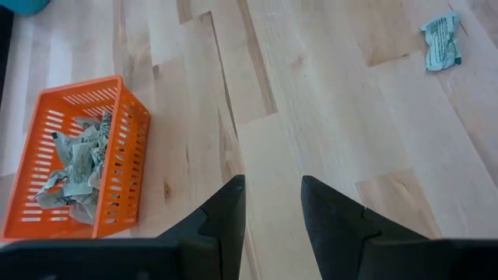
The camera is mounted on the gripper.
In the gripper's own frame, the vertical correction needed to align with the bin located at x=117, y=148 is 2.6 cm down.
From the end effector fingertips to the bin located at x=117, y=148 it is 17.5 cm.
